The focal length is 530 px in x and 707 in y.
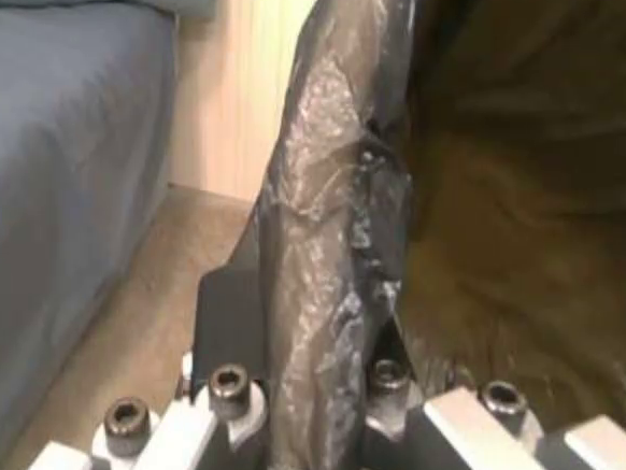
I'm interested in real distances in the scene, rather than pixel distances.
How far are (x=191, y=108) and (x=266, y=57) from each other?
154 mm

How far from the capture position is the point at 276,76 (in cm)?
86.4

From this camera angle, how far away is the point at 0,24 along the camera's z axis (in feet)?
1.981

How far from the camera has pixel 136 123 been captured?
660 millimetres

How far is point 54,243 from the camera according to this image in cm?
50.7

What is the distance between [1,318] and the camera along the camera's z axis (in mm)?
443

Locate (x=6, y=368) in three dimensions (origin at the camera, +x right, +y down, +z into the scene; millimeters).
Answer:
(-287, 95, 462)

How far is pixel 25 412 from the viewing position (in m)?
0.505

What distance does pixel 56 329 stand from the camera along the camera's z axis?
0.533 meters

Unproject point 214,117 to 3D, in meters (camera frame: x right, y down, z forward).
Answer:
(-0.172, -0.152, 0.911)

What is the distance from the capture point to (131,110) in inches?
25.50

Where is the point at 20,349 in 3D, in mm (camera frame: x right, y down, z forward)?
(-281, 83, 478)

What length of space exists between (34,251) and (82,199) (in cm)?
8.0

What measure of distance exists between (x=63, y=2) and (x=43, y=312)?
340 mm

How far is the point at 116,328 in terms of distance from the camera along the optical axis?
729 millimetres
